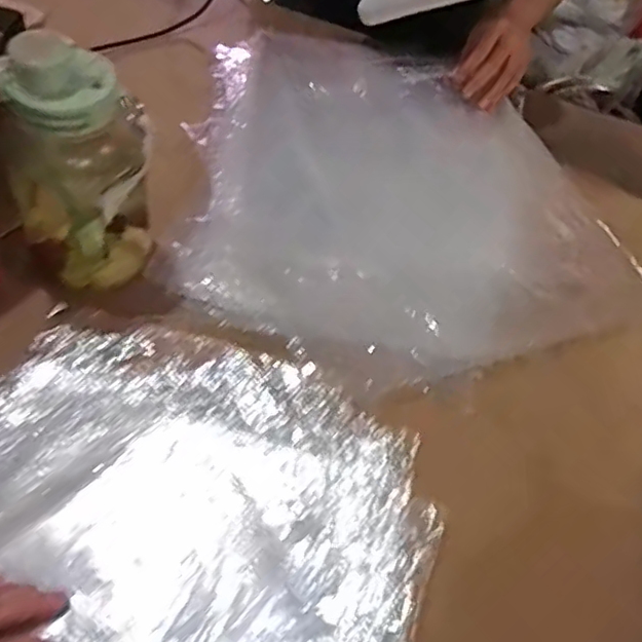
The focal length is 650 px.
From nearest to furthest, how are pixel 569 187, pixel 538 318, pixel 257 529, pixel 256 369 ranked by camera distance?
pixel 257 529, pixel 256 369, pixel 538 318, pixel 569 187

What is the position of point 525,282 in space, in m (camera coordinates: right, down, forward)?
(0.200, -0.038, 0.642)

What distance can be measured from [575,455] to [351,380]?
0.196 m

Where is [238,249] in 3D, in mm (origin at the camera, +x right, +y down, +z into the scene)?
(-76, -67, 594)

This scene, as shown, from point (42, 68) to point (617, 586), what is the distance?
0.543m

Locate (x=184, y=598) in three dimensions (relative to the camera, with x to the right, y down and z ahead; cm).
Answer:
(-9.2, 18.5, 44.4)

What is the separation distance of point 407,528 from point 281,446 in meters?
0.109

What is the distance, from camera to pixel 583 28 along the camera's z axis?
7.014ft

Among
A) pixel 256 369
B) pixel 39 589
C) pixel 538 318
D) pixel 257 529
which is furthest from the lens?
pixel 538 318

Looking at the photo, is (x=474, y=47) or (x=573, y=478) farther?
(x=474, y=47)

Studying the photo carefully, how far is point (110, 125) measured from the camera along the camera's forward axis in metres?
0.456

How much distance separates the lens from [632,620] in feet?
1.565

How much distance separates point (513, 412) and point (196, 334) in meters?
0.279

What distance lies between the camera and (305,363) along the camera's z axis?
1.761 feet

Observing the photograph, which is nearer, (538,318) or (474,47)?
(538,318)

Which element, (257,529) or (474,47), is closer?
(257,529)

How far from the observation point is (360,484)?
0.493 metres

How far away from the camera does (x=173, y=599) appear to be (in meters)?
0.442

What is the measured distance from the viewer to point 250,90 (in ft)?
2.404

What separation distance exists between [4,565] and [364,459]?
0.851ft

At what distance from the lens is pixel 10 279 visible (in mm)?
546

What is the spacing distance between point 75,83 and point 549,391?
0.459 meters

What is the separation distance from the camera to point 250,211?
61.6 centimetres
